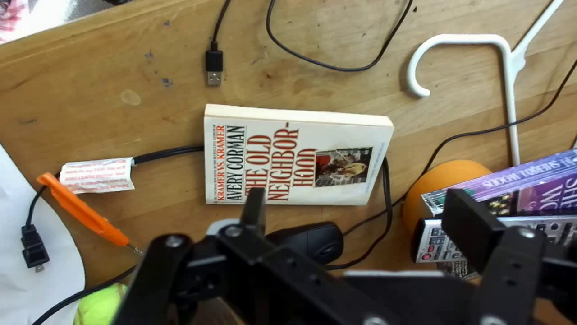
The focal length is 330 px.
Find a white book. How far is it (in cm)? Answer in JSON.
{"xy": [271, 153], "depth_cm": 31.7}
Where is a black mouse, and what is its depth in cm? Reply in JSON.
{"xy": [311, 241], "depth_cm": 38.0}
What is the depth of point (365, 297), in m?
0.08
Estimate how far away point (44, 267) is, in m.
0.37
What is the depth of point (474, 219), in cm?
13.3
